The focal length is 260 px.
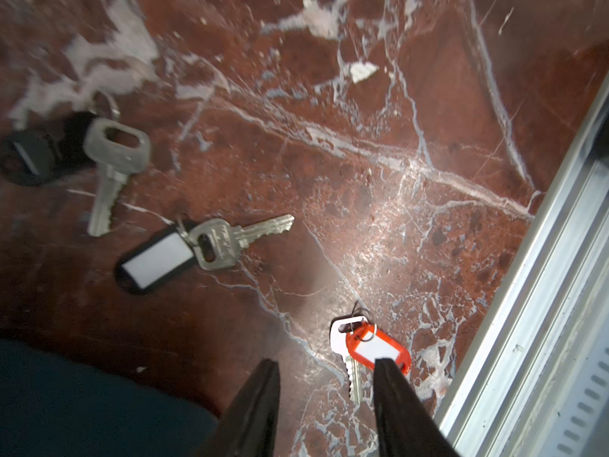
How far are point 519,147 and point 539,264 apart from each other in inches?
3.09

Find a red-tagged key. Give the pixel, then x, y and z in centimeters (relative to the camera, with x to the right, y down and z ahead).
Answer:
(373, 348), at (4.3, 6.8, 15.3)

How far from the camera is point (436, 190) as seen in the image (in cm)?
15.4

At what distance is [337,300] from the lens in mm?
153

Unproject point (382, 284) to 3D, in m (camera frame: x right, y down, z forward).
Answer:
(0.049, 0.033, 0.155)

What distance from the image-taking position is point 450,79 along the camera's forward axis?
0.488 feet

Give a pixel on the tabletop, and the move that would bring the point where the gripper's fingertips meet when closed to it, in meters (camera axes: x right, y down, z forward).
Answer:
(357, 178), offset (0.023, -0.078, 0.053)

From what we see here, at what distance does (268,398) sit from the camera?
0.083 m

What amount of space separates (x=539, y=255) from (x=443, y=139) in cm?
10.6

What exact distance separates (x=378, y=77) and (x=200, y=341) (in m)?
0.171

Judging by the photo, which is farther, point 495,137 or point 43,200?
point 495,137

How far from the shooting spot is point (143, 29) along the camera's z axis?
13.0 centimetres

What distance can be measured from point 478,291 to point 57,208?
24.2 cm

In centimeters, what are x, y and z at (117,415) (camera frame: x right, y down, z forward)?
(-7.8, 7.4, 11.6)

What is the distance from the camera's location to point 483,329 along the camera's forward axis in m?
0.166

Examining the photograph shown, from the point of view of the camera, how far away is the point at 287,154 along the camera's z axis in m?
0.143

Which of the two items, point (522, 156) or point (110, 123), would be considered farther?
point (522, 156)

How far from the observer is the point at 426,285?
159 mm
